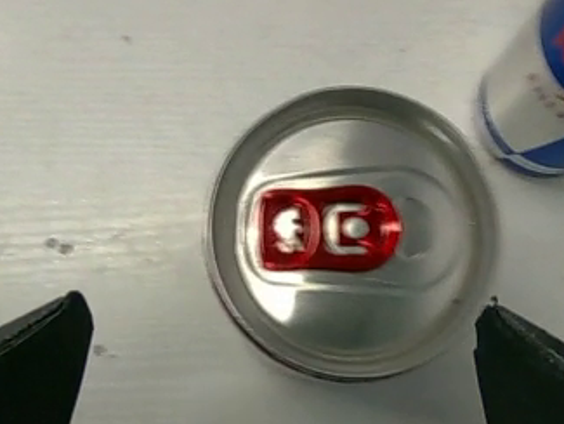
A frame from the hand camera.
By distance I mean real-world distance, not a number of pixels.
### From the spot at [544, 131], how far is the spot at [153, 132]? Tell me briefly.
Somewhere around 14.0cm.

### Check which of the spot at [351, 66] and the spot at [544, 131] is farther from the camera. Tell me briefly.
Looks like the spot at [351, 66].

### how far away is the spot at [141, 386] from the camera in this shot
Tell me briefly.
23.6cm, roughly.

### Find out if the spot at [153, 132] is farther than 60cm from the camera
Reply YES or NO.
NO.

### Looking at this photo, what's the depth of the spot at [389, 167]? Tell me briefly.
Depth: 11.9cm.

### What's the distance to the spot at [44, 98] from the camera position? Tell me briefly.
26.1cm, roughly.

